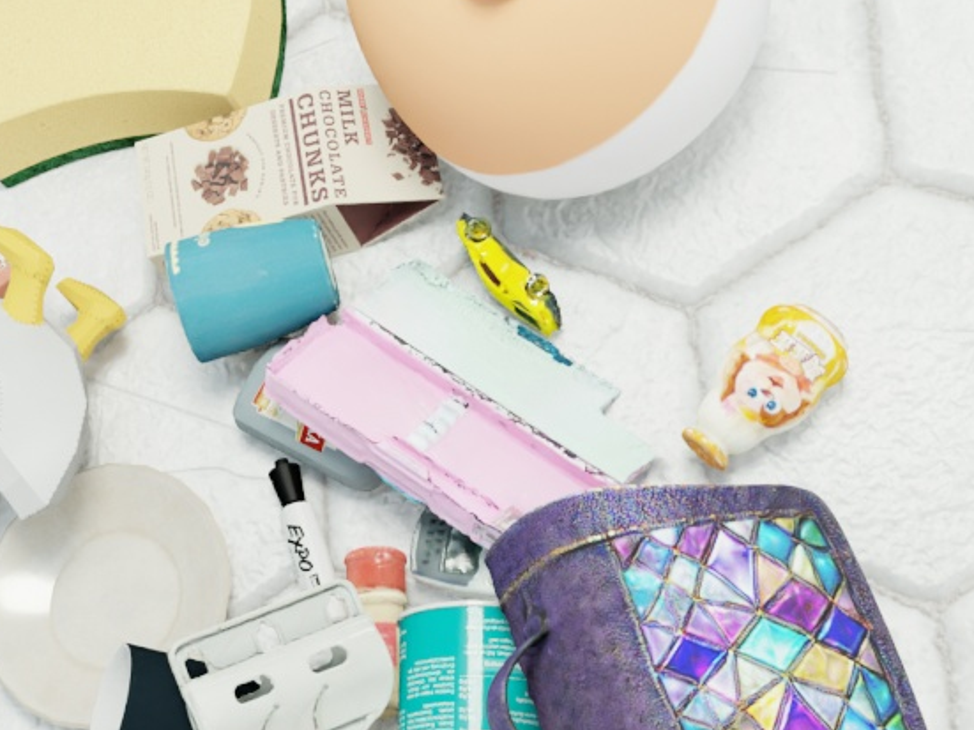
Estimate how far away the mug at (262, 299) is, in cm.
111.2
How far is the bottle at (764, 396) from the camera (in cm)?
100.0
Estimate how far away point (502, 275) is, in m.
1.07
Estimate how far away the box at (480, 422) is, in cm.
104.6
